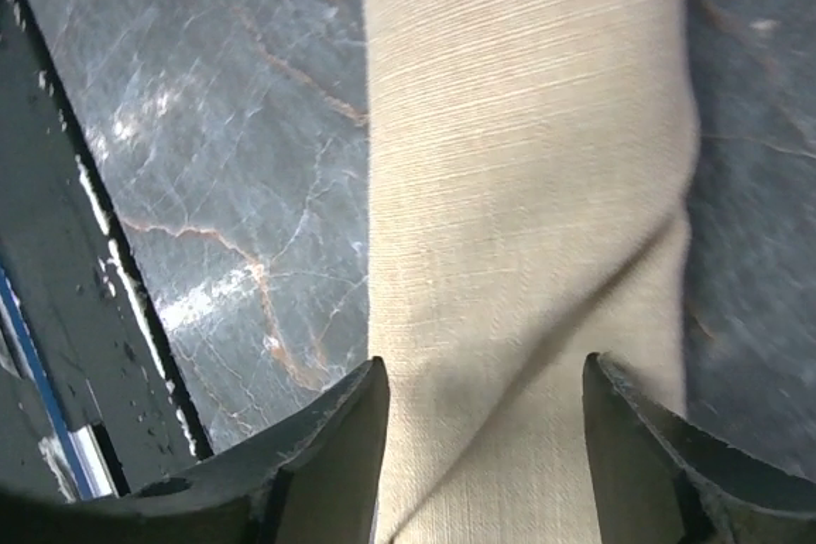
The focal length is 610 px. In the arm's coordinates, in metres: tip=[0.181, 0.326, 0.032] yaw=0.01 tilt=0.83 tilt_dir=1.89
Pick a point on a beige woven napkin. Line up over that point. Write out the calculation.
Beige woven napkin: pixel (532, 123)
Where the gripper would land: (488, 369)
Error right in the picture: about 0.013 m
Error up in the picture: about 0.058 m
Picture right, in the arm's axes = (cos(yaw), sin(yaw)) = (cos(0.01), sin(0.01)) = (1.000, 0.010)
Picture up, in the arm's axes = (-sin(yaw), cos(yaw)) = (-0.010, 1.000)
Move = error right * picture right + error up * picture up = 0.013 * (1.000, 0.010) + 0.058 * (-0.010, 1.000) = (0.012, 0.058) m
Target = tip + move = (0.181, 0.326) + (0.012, 0.058) = (0.193, 0.384) m
Distance to move = sqrt(0.012^2 + 0.058^2) = 0.059 m
Lined up before moving (within 0.02 m)? 0.059 >= 0.02, so no
